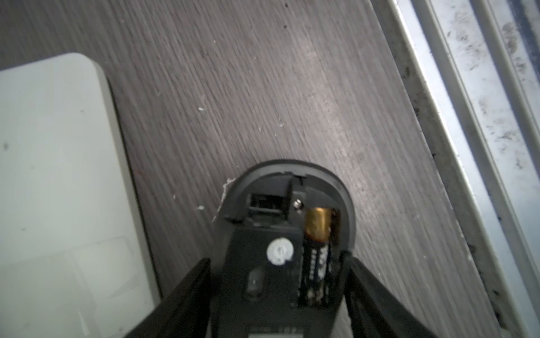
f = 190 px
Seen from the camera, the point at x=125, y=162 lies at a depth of 3.8 inches.
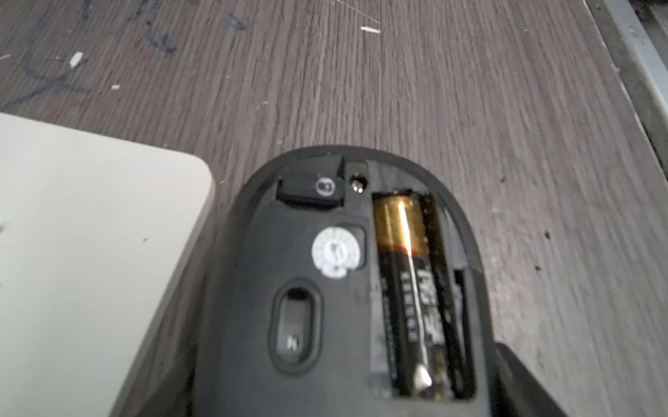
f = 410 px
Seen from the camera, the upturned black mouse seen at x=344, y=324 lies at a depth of 3.2 inches.
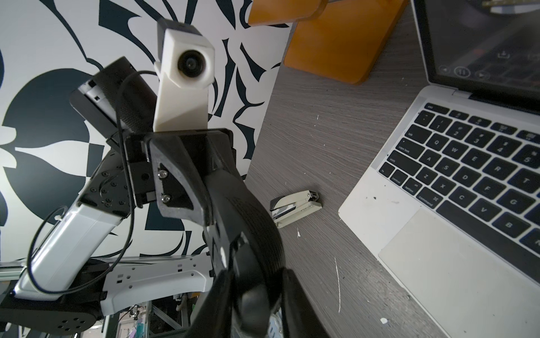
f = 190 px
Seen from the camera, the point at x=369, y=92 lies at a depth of 12.7 inches.
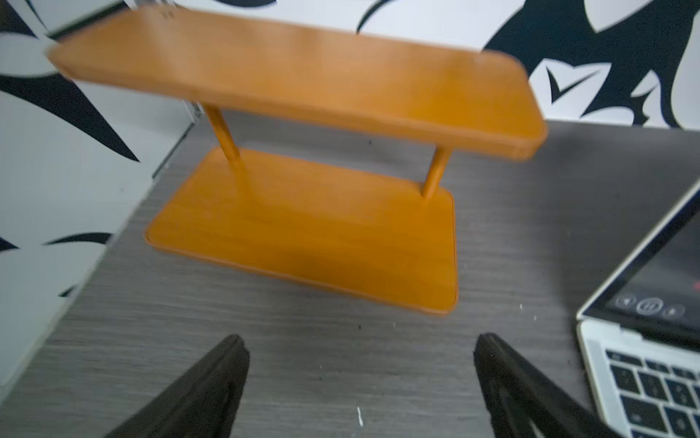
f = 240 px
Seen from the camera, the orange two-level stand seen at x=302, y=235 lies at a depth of 9.1 inches.
